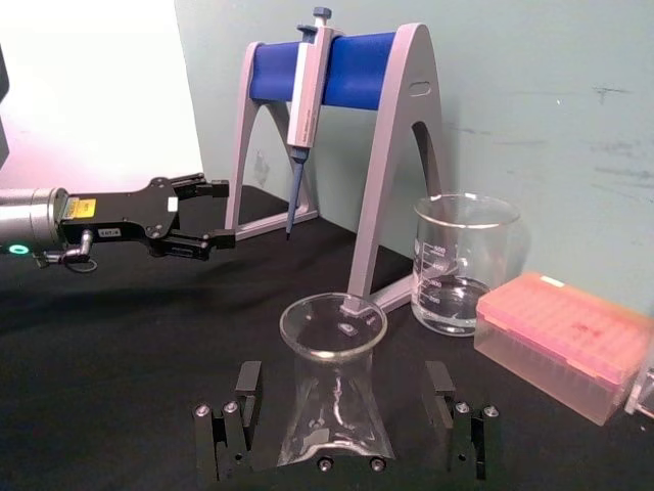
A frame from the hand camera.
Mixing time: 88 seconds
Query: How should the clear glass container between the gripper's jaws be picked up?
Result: Gently, keeping it upright
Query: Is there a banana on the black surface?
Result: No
Query: Give me the depth of pixel (x=107, y=121). Give it in mm. Digits only.
Result: 921
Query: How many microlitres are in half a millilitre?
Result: 500 microlitres
Query: How distant is pixel (x=107, y=121) from the point at (x=333, y=405), in mm? Digits only.
Result: 972
Query: If you measured straight from pixel (x=155, y=302) to pixel (x=403, y=330) with a ruler, what would you get, in mm? Digits only.
Result: 281
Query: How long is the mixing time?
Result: The mixing time is 88 seconds.
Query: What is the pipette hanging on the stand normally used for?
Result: Measuring and transferring small liquid volumes
